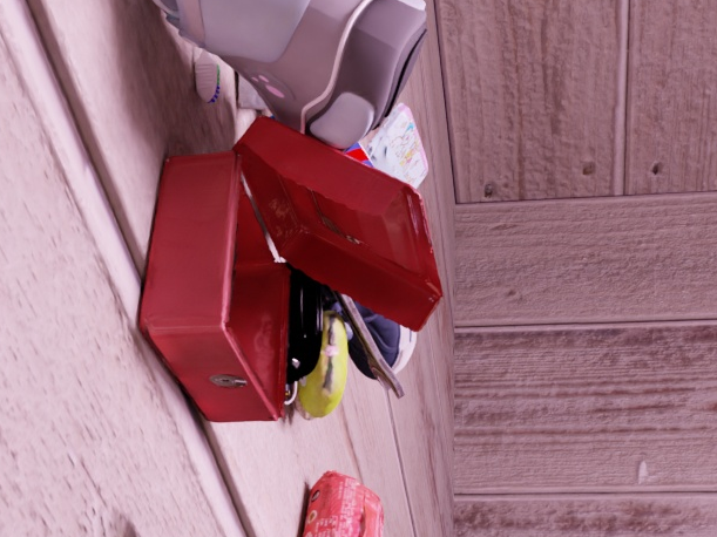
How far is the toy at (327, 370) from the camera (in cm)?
95.2
